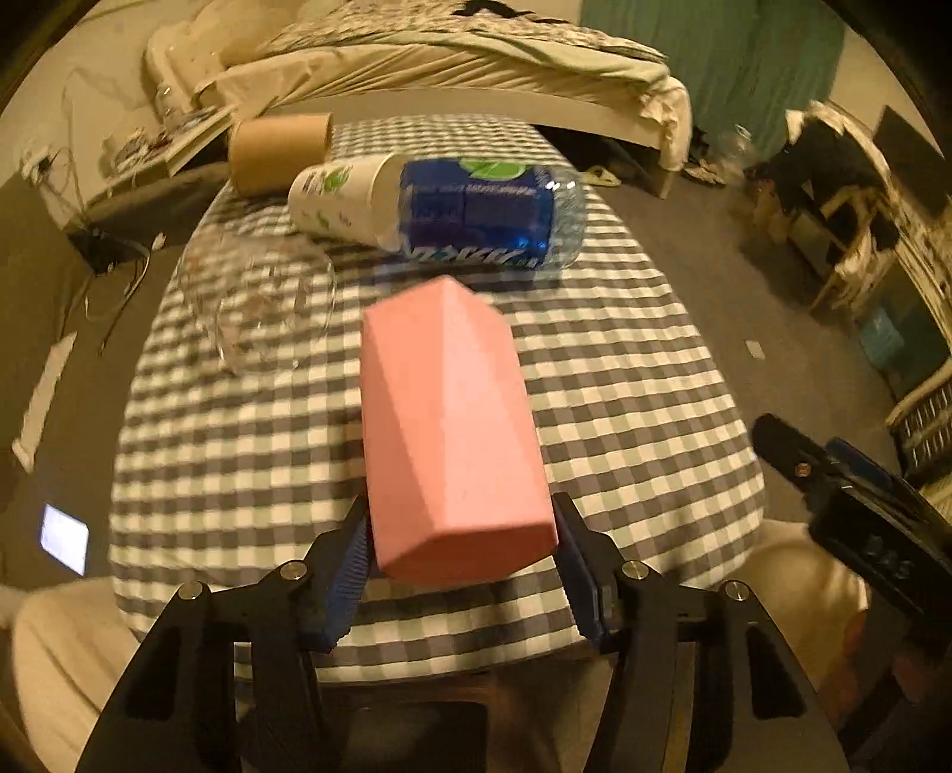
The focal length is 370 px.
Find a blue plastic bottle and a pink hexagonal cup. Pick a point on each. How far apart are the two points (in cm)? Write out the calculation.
Blue plastic bottle: at (504, 213), depth ≈ 18.3 cm
Pink hexagonal cup: at (461, 508), depth ≈ 8.3 cm
Difference across the image ≈ 13.4 cm
Depth difference = 18.3 − 8.3 = 10.0 cm
Straight-line distance = √(difference across the image² + depth difference²) = √(13.4² + 10.0²) = 16.7 cm
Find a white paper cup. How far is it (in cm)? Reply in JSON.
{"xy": [348, 200], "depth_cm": 18.8}
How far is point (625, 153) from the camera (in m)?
1.429
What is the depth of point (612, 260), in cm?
24.5
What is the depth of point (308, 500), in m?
0.153
